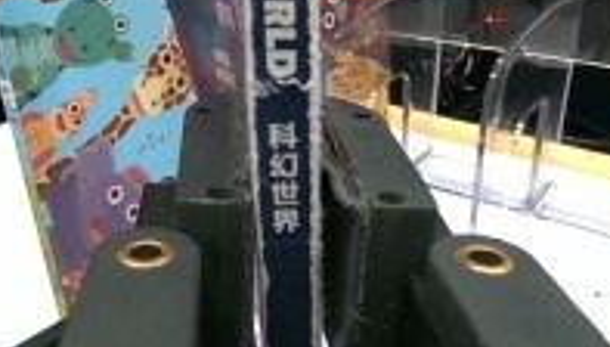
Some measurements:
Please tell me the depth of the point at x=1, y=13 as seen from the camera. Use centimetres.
24.7 centimeters
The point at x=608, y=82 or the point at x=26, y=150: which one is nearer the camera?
the point at x=26, y=150
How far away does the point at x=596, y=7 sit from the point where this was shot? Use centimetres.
37.7 centimeters
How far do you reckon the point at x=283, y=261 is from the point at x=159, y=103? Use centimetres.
25.6 centimeters
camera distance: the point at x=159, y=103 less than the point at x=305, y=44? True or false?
false
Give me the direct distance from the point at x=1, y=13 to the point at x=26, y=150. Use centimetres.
5.8 centimeters
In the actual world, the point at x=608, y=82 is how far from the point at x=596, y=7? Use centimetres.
138.7 centimeters
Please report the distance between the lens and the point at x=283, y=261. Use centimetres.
7.5 centimeters
